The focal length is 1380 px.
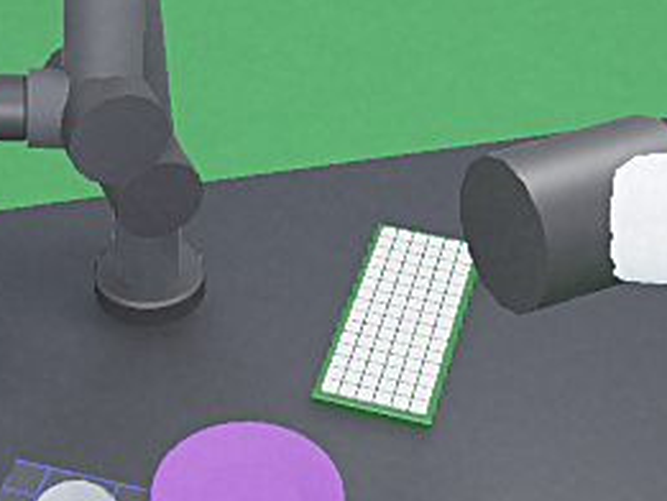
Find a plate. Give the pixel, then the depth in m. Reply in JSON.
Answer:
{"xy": [246, 497], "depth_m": 1.353}

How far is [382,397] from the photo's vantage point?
1.450 m

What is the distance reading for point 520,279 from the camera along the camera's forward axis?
899mm

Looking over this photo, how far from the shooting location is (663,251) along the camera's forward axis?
864 millimetres

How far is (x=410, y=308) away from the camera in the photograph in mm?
1558

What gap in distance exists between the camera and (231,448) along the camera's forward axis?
1392 millimetres

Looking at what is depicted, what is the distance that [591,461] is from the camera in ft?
4.663

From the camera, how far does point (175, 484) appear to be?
1349mm
